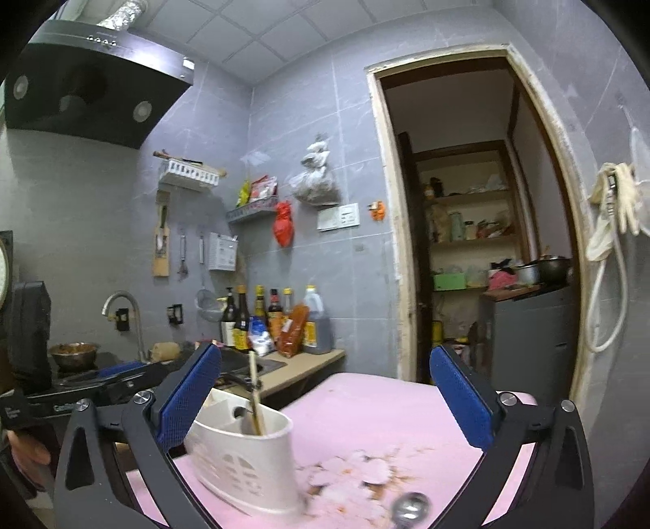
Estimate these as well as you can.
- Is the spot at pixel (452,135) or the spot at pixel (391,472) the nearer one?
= spot at pixel (391,472)
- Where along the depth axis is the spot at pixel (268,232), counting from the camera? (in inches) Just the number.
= 44.3
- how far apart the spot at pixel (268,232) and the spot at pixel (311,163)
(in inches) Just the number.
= 15.1
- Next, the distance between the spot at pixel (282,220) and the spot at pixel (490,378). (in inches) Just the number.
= 47.3
